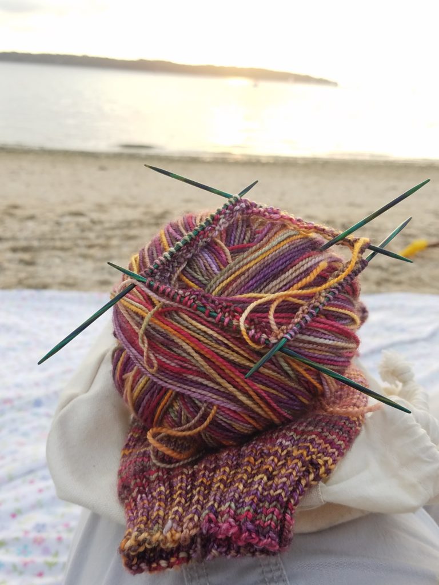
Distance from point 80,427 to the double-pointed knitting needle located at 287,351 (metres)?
0.117 m.
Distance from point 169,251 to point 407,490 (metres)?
0.149 m.
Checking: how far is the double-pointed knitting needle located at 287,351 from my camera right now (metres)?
0.295 m.
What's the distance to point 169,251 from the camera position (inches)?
12.5 in.
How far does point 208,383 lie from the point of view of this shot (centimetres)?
30.5 cm.
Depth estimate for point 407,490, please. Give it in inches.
11.8 in.
